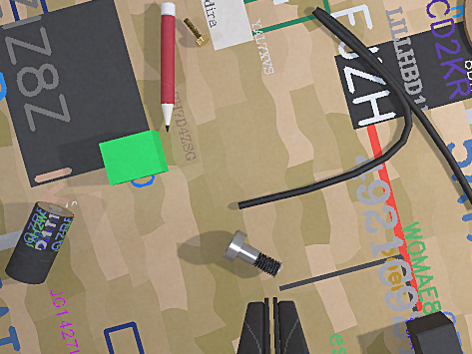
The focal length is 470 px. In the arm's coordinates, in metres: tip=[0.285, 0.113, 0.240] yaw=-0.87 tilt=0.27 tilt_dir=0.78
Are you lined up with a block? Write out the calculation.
Block: at (134, 157)
Spot straight below the gripper: (275, 216)
Gap right in the picture ≈ -0.092 m
Gap up in the picture ≈ 0.045 m
Picture right, in the arm's axes = (cos(yaw), sin(yaw)) = (cos(-0.87), sin(-0.87)) = (0.645, -0.764)
Picture up, in the arm's axes = (-sin(yaw), cos(yaw)) = (0.764, 0.645)
Move = gap right * picture right + gap up * picture up = -0.092 * (0.645, -0.764) + 0.045 * (0.764, 0.645) = (-0.025, 0.099) m
Goal = tip + move = (0.285, 0.113) + (-0.025, 0.099) = (0.260, 0.212) m
Distance to move = sqrt((-0.025)^2 + 0.099^2) = 0.102 m
Lined up (within 0.02 m)? 0.102 >= 0.02, so no
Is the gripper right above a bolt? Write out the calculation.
Bolt: at (249, 254)
Spot straight below the gripper: (275, 216)
Gap right in the picture ≈ -0.017 m
Gap up in the picture ≈ -0.023 m
Picture right, in the arm's axes = (cos(yaw), sin(yaw)) = (cos(-0.87), sin(-0.87)) = (0.645, -0.764)
Picture up, in the arm's axes = (-sin(yaw), cos(yaw)) = (0.764, 0.645)
Move = gap right * picture right + gap up * picture up = -0.017 * (0.645, -0.764) + (-0.023) * (0.764, 0.645) = (-0.029, -0.002) m
Goal = tip + move = (0.285, 0.113) + (-0.029, -0.002) = (0.256, 0.111) m
Distance to move = sqrt((-0.029)^2 + (-0.002)^2) = 0.029 m
Lined up (within 0.02 m)? 0.029 >= 0.02, so no
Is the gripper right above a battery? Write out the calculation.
Battery: at (39, 243)
Spot straight below the gripper: (275, 216)
Gap right in the picture ≈ -0.155 m
Gap up in the picture ≈ -0.010 m
Picture right, in the arm's axes = (cos(yaw), sin(yaw)) = (cos(-0.87), sin(-0.87)) = (0.645, -0.764)
Picture up, in the arm's axes = (-sin(yaw), cos(yaw)) = (0.764, 0.645)
Move = gap right * picture right + gap up * picture up = -0.155 * (0.645, -0.764) + (-0.010) * (0.764, 0.645) = (-0.108, 0.112) m
Goal = tip + move = (0.285, 0.113) + (-0.108, 0.112) = (0.177, 0.225) m
Distance to move = sqrt((-0.108)^2 + 0.112^2) = 0.156 m
Lined up (within 0.02 m)? 0.156 >= 0.02, so no
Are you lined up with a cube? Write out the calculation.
Cube: at (433, 335)
Spot straight below the gripper: (275, 216)
Gap right in the picture ≈ 0.101 m
Gap up in the picture ≈ -0.079 m
Picture right, in the arm's axes = (cos(yaw), sin(yaw)) = (cos(-0.87), sin(-0.87)) = (0.645, -0.764)
Picture up, in the arm's axes = (-sin(yaw), cos(yaw)) = (0.764, 0.645)
Move = gap right * picture right + gap up * picture up = 0.101 * (0.645, -0.764) + (-0.079) * (0.764, 0.645) = (0.005, -0.128) m
Goal = tip + move = (0.285, 0.113) + (0.005, -0.128) = (0.290, -0.015) m
Distance to move = sqrt(0.005^2 + (-0.128)^2) = 0.128 m
Lined up (within 0.02 m)? 0.128 >= 0.02, so no
